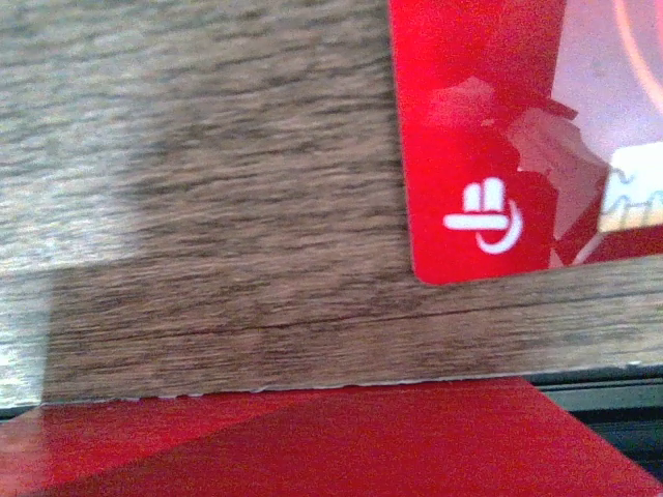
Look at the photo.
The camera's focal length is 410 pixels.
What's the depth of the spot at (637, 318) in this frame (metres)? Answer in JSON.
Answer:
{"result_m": 0.059}
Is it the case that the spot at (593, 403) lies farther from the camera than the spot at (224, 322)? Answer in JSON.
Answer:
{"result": true}
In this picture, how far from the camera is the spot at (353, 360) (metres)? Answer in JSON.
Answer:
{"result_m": 0.065}
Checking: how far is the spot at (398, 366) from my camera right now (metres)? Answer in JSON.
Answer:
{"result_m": 0.066}
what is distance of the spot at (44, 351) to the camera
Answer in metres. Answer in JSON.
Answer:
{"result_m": 0.065}
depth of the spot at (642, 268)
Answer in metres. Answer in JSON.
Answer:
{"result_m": 0.054}
